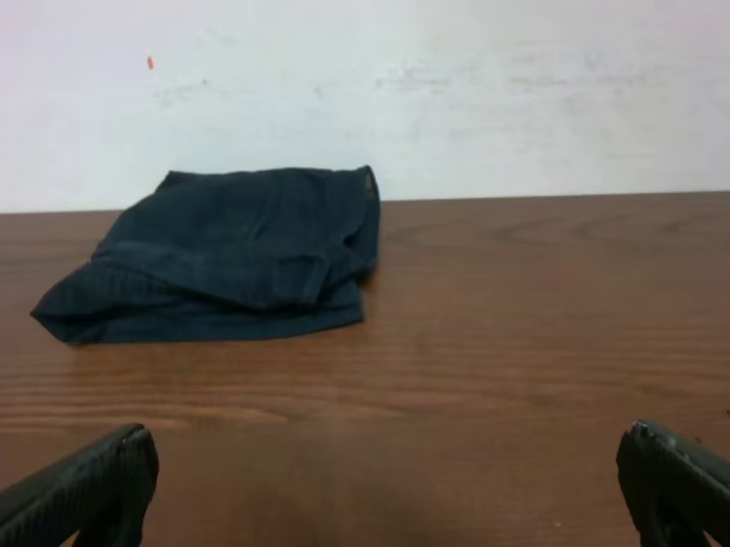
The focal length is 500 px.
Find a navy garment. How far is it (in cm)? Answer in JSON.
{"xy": [231, 260], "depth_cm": 38.2}
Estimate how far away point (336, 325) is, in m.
0.395
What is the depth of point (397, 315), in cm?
41.3
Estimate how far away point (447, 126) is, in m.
0.571
